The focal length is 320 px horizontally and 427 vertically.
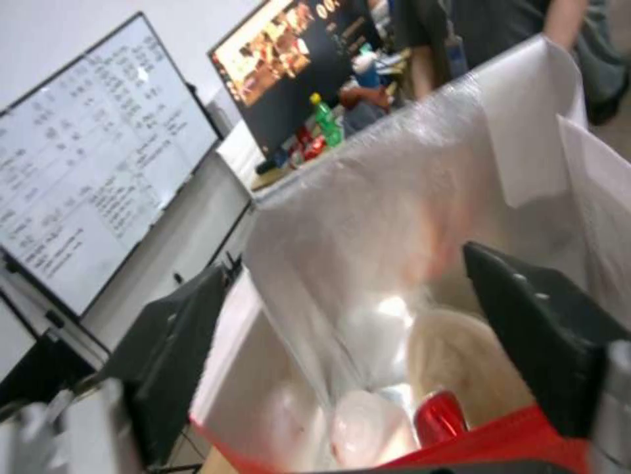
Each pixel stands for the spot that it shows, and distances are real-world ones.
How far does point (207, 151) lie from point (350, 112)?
180.2 cm

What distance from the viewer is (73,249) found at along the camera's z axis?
1962 mm

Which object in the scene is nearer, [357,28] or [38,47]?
[357,28]

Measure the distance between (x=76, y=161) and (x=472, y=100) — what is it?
2.41 m

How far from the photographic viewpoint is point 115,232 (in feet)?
6.99

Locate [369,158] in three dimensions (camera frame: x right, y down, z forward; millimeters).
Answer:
(56, -61, 324)

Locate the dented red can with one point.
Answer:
[439, 415]

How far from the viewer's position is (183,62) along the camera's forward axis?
2637 millimetres

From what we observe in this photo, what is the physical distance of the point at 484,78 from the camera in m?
0.27

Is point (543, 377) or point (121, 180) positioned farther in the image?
point (121, 180)

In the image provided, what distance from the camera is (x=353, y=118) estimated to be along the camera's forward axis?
1.21 meters

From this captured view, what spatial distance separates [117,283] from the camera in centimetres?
229.5

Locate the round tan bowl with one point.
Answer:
[460,358]

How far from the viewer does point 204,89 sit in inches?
108.31

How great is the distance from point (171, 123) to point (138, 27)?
0.55m

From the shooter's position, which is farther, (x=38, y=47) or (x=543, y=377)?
(x=38, y=47)

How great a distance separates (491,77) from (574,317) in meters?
0.23

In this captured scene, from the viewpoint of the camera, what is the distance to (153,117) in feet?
7.80

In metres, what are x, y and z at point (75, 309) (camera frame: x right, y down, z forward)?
(-1.481, 0.327, 1.954)
